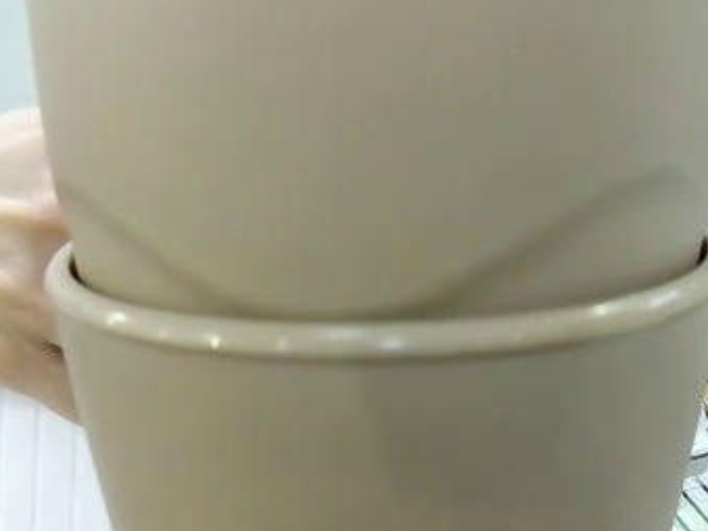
I'd like the distance from the camera to point (408, 463). (Unit: meters) Just the number. -> 0.058
I need to know: is point (303, 529) over 0.1 m from the camera? -> No
What's the distance from my viewpoint to point (262, 287) in meters? Just the number. -> 0.057
From this vantage point, how far off is point (368, 475) in meters? Just the number. -> 0.059
Along the viewing direction, how far away is point (232, 410) in meters? Just the number. -> 0.059
Report the depth value at point (243, 350). (Unit: meters) Just the number. -> 0.057
